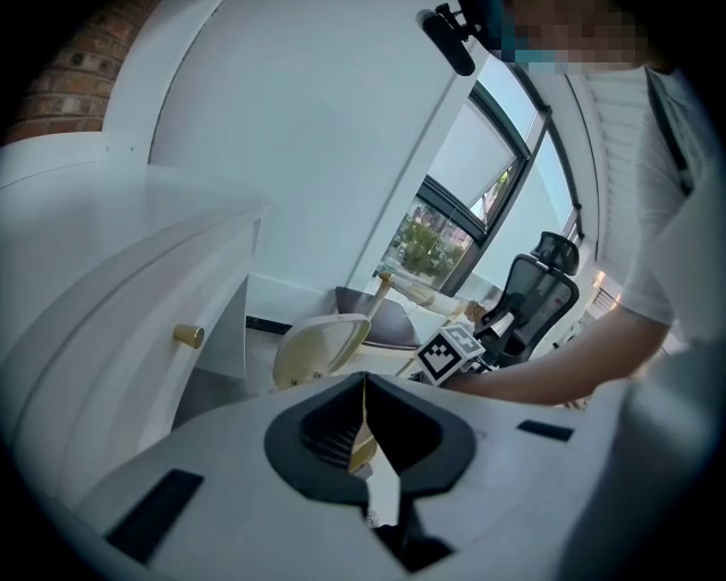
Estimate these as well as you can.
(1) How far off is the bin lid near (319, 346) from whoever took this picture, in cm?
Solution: About 33.4 centimeters from the camera.
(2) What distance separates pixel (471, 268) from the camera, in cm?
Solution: Approximately 132.9 centimeters.
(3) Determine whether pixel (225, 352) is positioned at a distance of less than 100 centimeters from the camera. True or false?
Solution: true
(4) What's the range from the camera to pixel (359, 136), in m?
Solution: Depth: 0.520 meters.
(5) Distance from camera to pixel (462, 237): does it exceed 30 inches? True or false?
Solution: true
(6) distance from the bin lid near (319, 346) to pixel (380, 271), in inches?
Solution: It comes to 28.2 inches.
